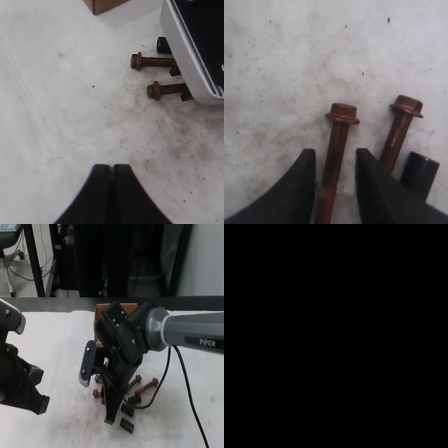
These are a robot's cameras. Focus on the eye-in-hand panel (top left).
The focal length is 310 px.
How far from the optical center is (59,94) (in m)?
0.325

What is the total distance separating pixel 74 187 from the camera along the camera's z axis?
28.8cm

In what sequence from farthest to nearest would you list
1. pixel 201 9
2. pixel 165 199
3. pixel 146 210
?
pixel 165 199 > pixel 201 9 > pixel 146 210

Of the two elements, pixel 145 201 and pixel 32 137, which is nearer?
pixel 145 201

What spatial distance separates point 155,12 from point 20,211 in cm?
26.3

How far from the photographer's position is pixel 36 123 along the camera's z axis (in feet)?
1.021

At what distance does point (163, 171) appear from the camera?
296 millimetres

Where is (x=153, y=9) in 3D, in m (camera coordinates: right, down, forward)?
(0.050, -0.124, 0.373)

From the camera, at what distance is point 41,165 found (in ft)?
0.967

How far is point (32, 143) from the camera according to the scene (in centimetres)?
30.3

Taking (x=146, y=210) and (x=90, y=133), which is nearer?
(x=146, y=210)

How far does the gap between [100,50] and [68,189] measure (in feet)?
0.508

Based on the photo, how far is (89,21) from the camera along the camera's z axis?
0.364m

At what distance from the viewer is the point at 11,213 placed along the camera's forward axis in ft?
0.912

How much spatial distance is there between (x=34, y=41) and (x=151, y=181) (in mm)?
200

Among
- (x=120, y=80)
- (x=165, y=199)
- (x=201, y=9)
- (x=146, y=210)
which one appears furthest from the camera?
(x=120, y=80)

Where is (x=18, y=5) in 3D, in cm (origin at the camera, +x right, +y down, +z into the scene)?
(-11.2, -12.9, 36.9)

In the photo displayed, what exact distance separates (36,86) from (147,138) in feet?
0.422

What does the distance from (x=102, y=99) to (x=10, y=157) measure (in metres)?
0.107

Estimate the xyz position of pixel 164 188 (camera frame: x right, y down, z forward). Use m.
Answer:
(0.048, 0.070, 0.291)

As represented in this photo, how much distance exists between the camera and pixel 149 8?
14.69 inches

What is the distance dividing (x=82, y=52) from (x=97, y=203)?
0.905 ft

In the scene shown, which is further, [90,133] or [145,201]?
[90,133]
